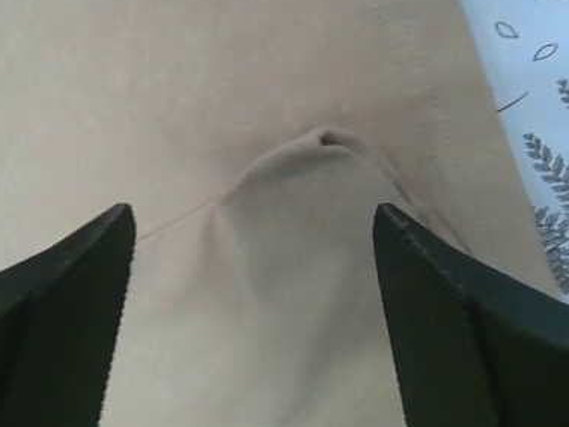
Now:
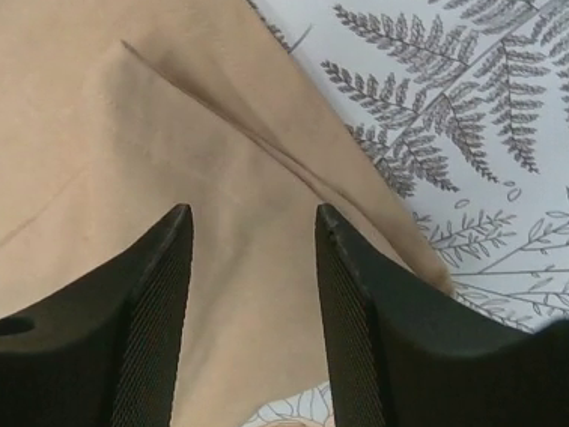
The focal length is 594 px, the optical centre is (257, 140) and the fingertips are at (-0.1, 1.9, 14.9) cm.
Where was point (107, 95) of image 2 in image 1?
[295, 125]
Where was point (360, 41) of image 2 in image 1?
out of view
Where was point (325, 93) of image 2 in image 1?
[519, 167]
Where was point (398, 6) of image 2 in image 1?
out of view
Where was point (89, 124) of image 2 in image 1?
[263, 148]
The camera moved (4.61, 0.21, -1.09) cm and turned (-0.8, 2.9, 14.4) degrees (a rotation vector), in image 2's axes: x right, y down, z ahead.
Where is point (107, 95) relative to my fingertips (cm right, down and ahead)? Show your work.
In image 1: (295, 125)
Lens distortion: small
With the camera's turn undone = (295, 125) rotated by (0.8, -2.9, -14.4) degrees = (259, 112)
Disparity in x = 259 - 107 = 152 px
Pixels from centre = 259 - 257 = 2 px
Depth = (focal length * move right - pixels from centre * move ahead) / disparity = (594 * 4.61 - 2 * (-1.09)) / 152 = (2738.34 - (-2.18)) / 152 = 2740.52 / 152 = 18.0 cm
Right of the camera = (x - centre x) * depth / focal length = (107 - 257) * 18.0 / 594 = -4.5 cm
Down from the camera = (y - centre y) * depth / focal length = (95 - 140) * 18.0 / 594 = -1.4 cm
From the fingertips = (right, down, depth) - fingertips = (-4.5, -1.4, 18.0) - (-0.1, 1.9, 14.9) = (-4.4, -3.3, 3.1) cm
Between the fingers? no
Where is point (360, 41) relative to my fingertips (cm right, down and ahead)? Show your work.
In image 1: out of view, so can't triangulate
Depth by eye ≈ 18.3 cm
Right of the camera = (x - centre x) * depth / focal length = (360 - 257) * 18.3 / 594 = 3.2 cm
Down from the camera = (y - centre y) * depth / focal length = (41 - 140) * 18.3 / 594 = -3.1 cm
From the fingertips = (right, down, depth) - fingertips = (3.2, -3.1, 18.3) - (-0.1, 1.9, 14.9) = (3.3, -5.0, 3.4) cm
Between the fingers? no
